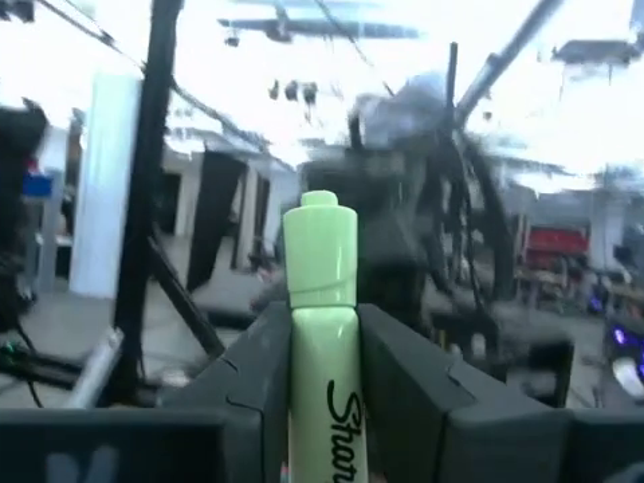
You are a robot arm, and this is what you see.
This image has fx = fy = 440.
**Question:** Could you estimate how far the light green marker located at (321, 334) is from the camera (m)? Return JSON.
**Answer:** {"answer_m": 0.094}

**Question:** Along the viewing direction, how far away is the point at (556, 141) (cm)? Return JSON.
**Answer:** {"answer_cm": 428.3}

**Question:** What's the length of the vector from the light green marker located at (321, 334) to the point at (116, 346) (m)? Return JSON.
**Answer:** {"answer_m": 0.566}

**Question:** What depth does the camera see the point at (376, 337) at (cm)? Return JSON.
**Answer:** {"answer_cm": 8.8}

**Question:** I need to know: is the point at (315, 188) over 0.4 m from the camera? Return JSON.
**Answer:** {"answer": false}

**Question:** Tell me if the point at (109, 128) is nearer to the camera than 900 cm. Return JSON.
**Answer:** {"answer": true}

